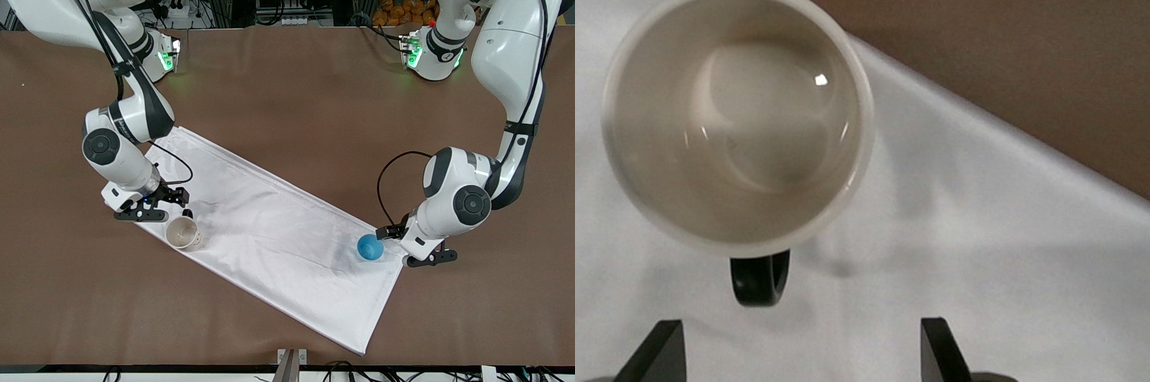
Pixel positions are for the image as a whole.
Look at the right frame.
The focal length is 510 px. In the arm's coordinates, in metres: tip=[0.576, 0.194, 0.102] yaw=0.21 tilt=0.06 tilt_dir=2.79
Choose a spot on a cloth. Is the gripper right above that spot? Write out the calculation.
Cloth: at (803, 338)
Going straight down, the gripper lands at: (822, 250)
Offset right in the image ≈ -0.011 m
Offset up in the image ≈ -0.047 m
Image right, in the arm's axes = (cos(yaw), sin(yaw)) = (cos(0.21), sin(0.21)) = (0.978, 0.208)
Image up, in the arm's axes = (-sin(yaw), cos(yaw)) = (-0.208, 0.978)
Move = offset right · image right + offset up · image up = -0.011 · (0.978, 0.208) + (-0.047) · (-0.208, 0.978) = (-0.001, -0.048) m
Goal = tip + move = (0.576, 0.194) + (-0.001, -0.048) = (0.575, 0.146) m
Length of the move = √((-0.001)² + (-0.048)²) = 0.048 m
Lined up (within 0.02 m)? 0.048 ≥ 0.02, so no
